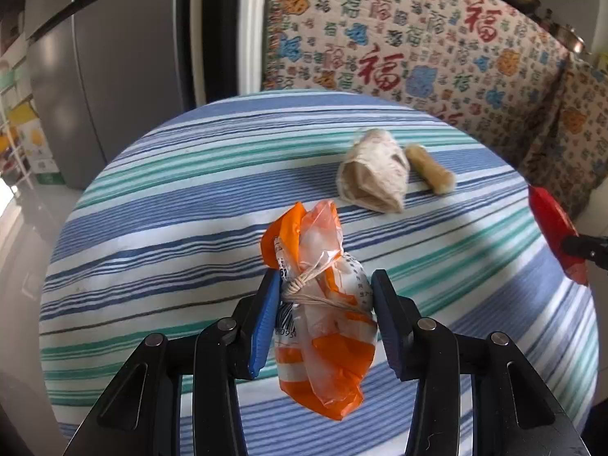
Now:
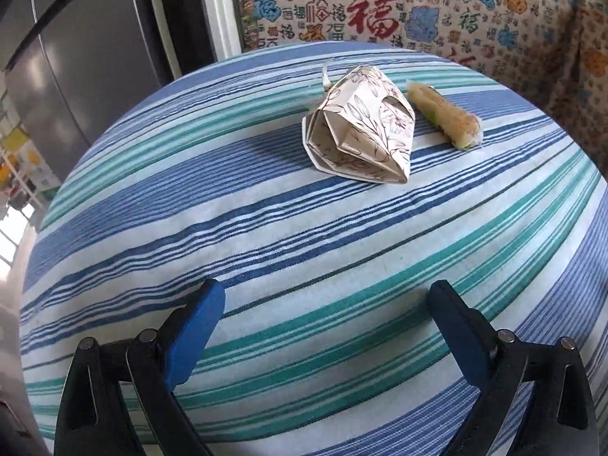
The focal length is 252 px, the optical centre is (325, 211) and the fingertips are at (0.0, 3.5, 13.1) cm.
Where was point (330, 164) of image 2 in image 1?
[351, 196]
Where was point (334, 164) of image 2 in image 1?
[354, 196]
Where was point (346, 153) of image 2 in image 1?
[364, 191]
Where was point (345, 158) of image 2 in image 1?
[361, 193]
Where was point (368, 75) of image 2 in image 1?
[382, 138]
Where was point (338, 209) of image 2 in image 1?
[357, 226]
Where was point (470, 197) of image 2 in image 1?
[442, 227]
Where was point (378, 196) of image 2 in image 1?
[382, 220]
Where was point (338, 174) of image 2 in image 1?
[356, 203]
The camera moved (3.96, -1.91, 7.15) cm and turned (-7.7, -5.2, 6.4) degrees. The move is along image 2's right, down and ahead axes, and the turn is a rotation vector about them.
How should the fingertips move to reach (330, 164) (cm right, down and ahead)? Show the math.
Same point in image 1: (351, 196)
Lens distortion: small
With the camera's turn undone = (351, 196) rotated by (7.7, 5.2, -6.4) degrees = (371, 157)
Shift in x = 371 − 330 = 41 px
Pixels from centre = 371 − 325 = 46 px
Depth = (focal length × move right − pixels from centre × move ahead) / shift = (252 × 3.96 − 46 × 7.15) / 41 = (997.92 − 328.9) / 41 = 669.02 / 41 = 16.3 cm
Right of the camera = (x − centre x) × depth / focal length = (330 − 325) × 16.3 / 252 = 0.3 cm
Down from the camera = (y − centre y) × depth / focal length = (164 − 211) × 16.3 / 252 = -3.0 cm
From the fingertips = (right, down, depth) − fingertips = (0.3, -3.0, 16.3) − (0.0, 3.5, 13.1) = (0.3, -6.5, 3.2) cm
If I closed now, would that point be between the fingertips? no
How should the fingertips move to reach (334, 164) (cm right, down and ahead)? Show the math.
Same point in image 1: (354, 196)
Lens distortion: small
With the camera's turn undone = (354, 196) rotated by (7.7, 5.2, -6.4) degrees = (374, 157)
Shift in x = 374 − 334 = 40 px
Pixels from centre = 374 − 325 = 49 px
Depth = (focal length × move right − pixels from centre × move ahead) / shift = (252 × 3.96 − 49 × 7.15) / 40 = (997.92 − 350.35) / 40 = 647.57 / 40 = 16.2 cm
Right of the camera = (x − centre x) × depth / focal length = (334 − 325) × 16.2 / 252 = 0.6 cm
Down from the camera = (y − centre y) × depth / focal length = (164 − 211) × 16.2 / 252 = -3.0 cm
From the fingertips = (right, down, depth) − fingertips = (0.6, -3.0, 16.2) − (0.0, 3.5, 13.1) = (0.6, -6.5, 3.1) cm
If I closed now, would that point be between the fingertips? no
